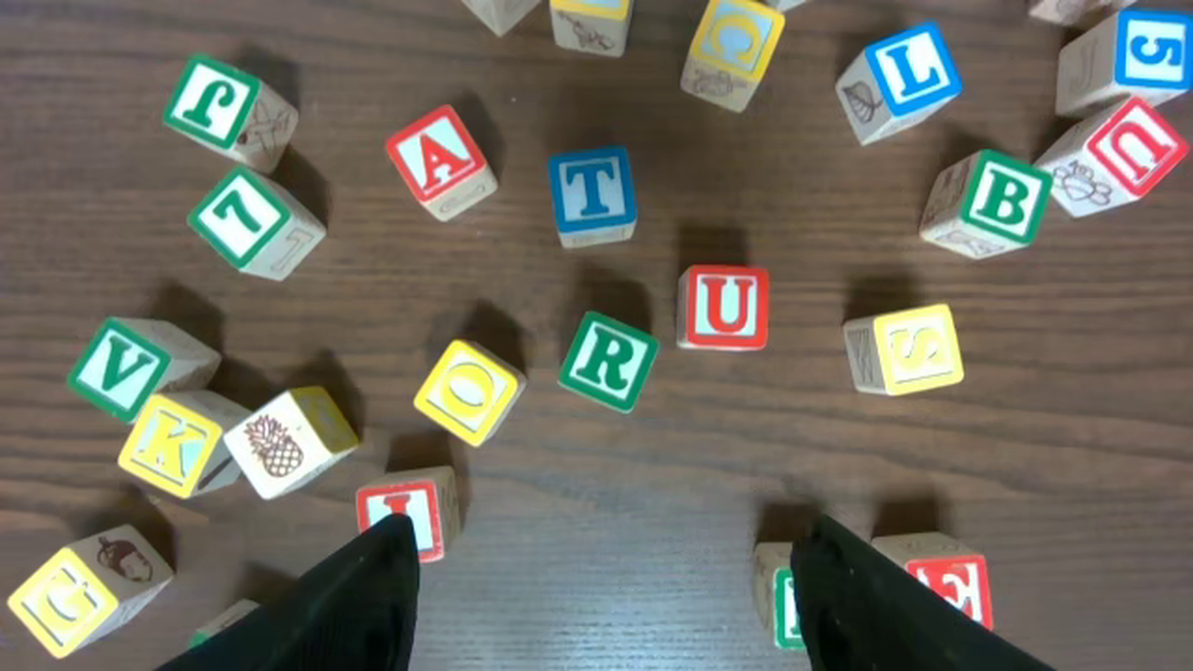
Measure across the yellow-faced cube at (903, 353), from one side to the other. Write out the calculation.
Actual size ≈ 3.1 cm
Edges: (896, 312), (911, 392)
Apparent size = √((911 − 896)² + (392 − 312)²) = 81 px
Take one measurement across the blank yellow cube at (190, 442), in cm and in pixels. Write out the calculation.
Actual size ≈ 3.9 cm
Edges: (166, 491), (215, 394)
Apparent size = √((215 − 166)² + (491 − 394)²) = 109 px
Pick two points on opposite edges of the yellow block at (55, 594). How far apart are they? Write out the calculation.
Actual size ≈ 3.0 cm
Edges: (36, 574), (90, 633)
Apparent size = √((90 − 36)² + (633 − 574)²) = 80 px
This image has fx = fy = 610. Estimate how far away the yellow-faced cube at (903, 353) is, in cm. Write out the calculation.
Depth = focal length × actual size ÷ apparent size = 610 × 3.1 ÷ 81 = 23.3 cm
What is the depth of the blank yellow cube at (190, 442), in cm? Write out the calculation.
Depth = focal length × actual size ÷ apparent size = 610 × 3.9 ÷ 109 = 21.8 cm
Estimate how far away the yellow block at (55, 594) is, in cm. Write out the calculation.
Depth = focal length × actual size ÷ apparent size = 610 × 3.0 ÷ 80 = 22.9 cm
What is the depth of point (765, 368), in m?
0.254
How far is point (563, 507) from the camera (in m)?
0.251
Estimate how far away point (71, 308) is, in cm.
25.3
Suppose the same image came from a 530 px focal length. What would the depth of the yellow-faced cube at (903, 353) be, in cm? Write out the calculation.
Depth = focal length × actual size ÷ apparent size = 530 × 3.1 ÷ 81 = 20.3 cm
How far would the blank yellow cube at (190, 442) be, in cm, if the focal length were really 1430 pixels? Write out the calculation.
Depth = focal length × actual size ÷ apparent size = 1430 × 3.9 ÷ 109 = 51.2 cm
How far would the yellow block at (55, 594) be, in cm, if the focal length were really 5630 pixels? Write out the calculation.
Depth = focal length × actual size ÷ apparent size = 5630 × 3.0 ÷ 80 = 211.1 cm
